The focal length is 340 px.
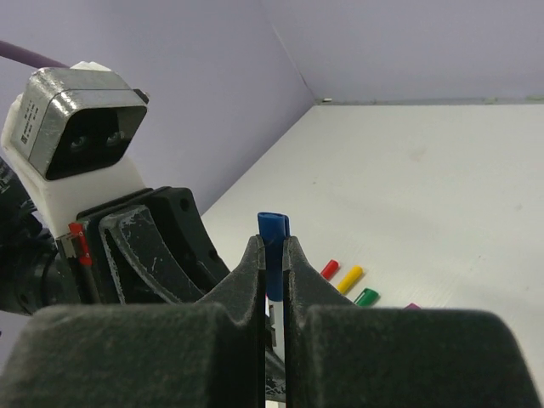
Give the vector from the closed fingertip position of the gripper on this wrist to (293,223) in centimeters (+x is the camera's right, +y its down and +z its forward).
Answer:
(2.7, 0.9, 38.9)

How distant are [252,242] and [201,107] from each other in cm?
64.3

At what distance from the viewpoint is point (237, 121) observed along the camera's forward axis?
76.5 cm

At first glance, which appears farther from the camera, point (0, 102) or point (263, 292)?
point (0, 102)

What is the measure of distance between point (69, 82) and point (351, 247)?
0.37m

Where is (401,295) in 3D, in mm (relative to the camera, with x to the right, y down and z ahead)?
(131, 92, 351)

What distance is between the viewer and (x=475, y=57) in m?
0.49

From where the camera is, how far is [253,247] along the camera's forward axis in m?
0.13

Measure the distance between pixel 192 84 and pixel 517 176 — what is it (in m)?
0.59

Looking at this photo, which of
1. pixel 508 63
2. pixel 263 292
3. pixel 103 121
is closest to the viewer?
pixel 263 292

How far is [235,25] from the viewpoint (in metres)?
0.71

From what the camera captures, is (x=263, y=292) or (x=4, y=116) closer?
(x=263, y=292)

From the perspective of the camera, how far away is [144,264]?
0.484 ft

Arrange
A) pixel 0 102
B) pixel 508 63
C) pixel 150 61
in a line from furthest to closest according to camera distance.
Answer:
pixel 150 61 → pixel 0 102 → pixel 508 63

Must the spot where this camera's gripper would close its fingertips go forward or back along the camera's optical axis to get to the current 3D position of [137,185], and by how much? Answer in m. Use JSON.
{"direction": "forward", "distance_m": 0.032}

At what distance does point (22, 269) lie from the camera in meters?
0.19

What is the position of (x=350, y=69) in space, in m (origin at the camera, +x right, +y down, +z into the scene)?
(0.152, -0.289, 0.689)

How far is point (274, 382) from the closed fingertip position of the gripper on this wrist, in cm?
9.1

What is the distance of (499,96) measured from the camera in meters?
0.51

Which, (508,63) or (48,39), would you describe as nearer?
(508,63)

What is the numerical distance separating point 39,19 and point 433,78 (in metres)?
0.67

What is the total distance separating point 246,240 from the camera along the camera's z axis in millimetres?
578

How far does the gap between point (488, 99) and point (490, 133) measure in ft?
0.36

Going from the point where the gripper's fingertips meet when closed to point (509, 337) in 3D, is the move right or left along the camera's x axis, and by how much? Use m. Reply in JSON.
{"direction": "right", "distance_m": 0.025}

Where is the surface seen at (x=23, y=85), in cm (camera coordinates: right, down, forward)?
(-42.5, -20.6, 55.1)

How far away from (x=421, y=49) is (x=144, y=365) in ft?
2.08

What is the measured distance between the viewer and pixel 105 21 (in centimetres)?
58.9
